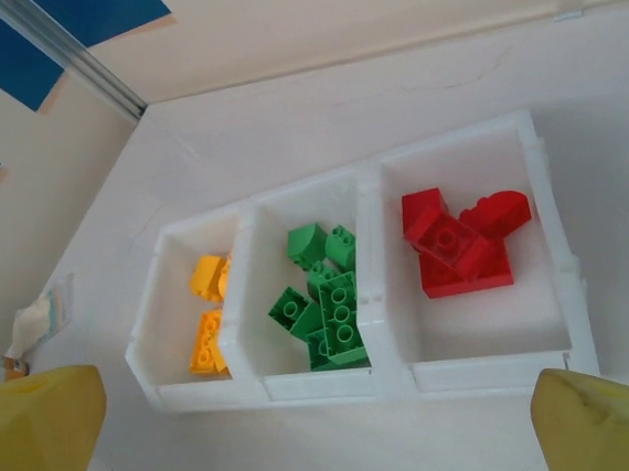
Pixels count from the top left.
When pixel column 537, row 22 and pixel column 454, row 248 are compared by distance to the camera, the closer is pixel column 454, row 248.
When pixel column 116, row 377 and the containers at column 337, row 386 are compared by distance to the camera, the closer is the containers at column 337, row 386.
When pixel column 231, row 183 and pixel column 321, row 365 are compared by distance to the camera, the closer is pixel column 321, row 365.
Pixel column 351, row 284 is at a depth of 34.2 cm.
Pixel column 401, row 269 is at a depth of 32.2 cm.
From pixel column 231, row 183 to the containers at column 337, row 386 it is 33.9 cm.
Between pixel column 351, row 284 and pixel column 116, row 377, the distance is 33.3 cm.
